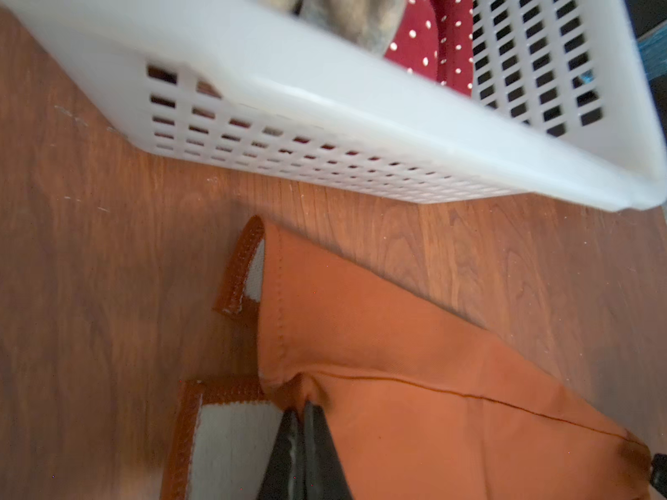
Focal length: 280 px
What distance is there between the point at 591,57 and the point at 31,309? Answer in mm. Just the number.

273

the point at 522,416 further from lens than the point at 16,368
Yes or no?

Yes

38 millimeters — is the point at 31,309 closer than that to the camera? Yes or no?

No

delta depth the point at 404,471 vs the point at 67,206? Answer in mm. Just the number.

55

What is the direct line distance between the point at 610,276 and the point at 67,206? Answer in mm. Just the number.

511

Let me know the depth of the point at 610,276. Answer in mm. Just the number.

368

